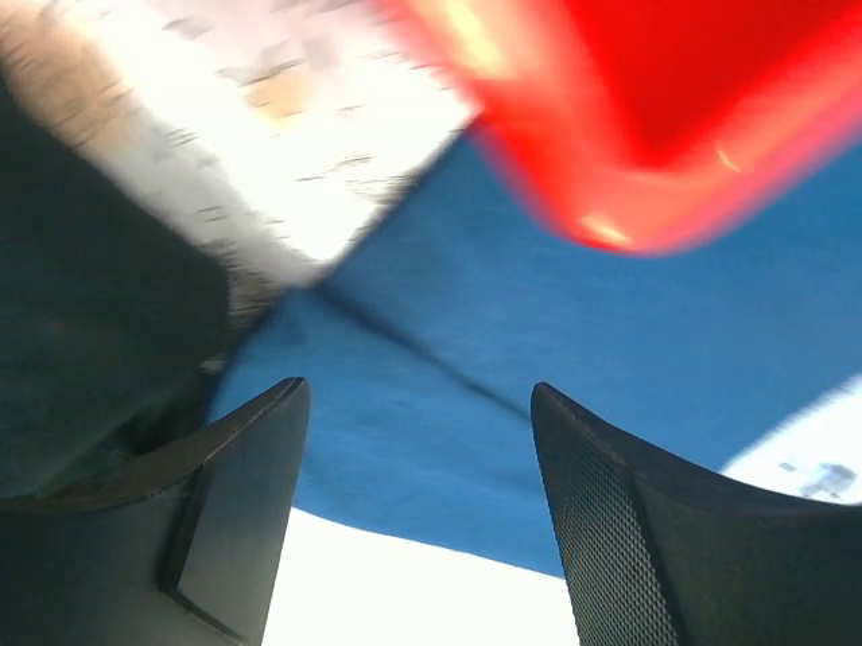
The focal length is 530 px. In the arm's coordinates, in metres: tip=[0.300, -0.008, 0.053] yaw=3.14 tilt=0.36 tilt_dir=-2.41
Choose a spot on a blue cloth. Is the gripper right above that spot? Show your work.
Blue cloth: at (423, 346)
Going straight down, the gripper lands at: (388, 320)
Error right in the picture ≈ 0.012 m
Error up in the picture ≈ -0.014 m
Picture right, in the arm's axes = (cos(yaw), sin(yaw)) = (cos(3.14), sin(3.14)) = (-1.000, 0.002)
Picture up, in the arm's axes = (-sin(yaw), cos(yaw)) = (-0.002, -1.000)
Move = error right × picture right + error up × picture up = 0.012 × (-1.000, 0.002) + (-0.014) × (-0.002, -1.000) = (-0.012, 0.014) m
Target = tip + move = (0.300, -0.008) + (-0.012, 0.014) = (0.288, 0.006) m
Distance to move = √((-0.012)² + 0.014²) = 0.018 m
Lined up (within 0.02 m)? 0.018 < 0.02, so yes
